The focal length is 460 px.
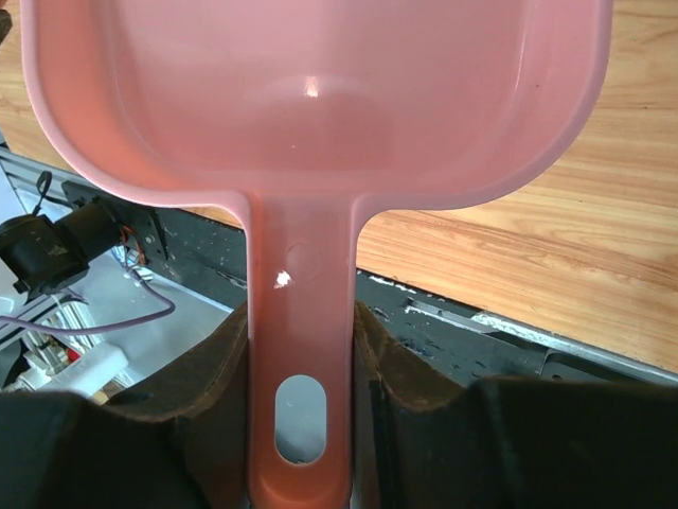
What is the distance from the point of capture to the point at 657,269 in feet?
0.834

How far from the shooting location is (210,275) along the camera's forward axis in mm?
507

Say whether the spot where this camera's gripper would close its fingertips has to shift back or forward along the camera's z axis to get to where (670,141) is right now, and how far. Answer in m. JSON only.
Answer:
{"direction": "forward", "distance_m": 0.071}

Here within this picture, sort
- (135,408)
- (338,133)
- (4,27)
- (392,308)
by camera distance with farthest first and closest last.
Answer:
(392,308) → (4,27) → (338,133) → (135,408)

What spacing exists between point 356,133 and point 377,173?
13 millimetres

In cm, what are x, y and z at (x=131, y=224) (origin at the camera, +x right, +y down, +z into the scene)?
(-25.8, -3.8, 54.5)

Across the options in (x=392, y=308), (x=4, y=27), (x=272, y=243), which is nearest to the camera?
(x=272, y=243)

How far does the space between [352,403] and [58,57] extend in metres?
0.115

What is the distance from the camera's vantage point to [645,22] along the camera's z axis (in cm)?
20.1

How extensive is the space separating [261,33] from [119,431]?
11.5 cm

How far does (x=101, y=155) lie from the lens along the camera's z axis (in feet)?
0.363

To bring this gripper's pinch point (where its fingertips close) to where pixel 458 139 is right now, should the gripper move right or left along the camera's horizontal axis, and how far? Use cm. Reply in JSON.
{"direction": "right", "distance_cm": 5.2}

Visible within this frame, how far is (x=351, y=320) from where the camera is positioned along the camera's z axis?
111 millimetres

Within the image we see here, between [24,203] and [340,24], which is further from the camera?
[24,203]

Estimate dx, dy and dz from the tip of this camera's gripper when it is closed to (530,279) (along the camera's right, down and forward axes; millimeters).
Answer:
(139, -1, 150)

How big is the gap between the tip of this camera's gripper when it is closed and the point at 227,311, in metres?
0.408

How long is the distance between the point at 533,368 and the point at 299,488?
27.0cm

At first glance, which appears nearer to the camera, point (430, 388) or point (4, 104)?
point (430, 388)

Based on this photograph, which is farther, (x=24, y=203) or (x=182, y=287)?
(x=24, y=203)

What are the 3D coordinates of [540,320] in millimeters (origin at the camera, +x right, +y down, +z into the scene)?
(133, 44, 311)

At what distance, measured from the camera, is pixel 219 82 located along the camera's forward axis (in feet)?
0.424

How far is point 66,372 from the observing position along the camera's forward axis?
816 mm

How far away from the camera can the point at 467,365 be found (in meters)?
0.367

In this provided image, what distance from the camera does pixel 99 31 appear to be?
0.396 ft

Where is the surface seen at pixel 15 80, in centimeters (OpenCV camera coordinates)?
(-39.7, -21.4, 52.1)

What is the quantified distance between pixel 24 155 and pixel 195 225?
365 mm
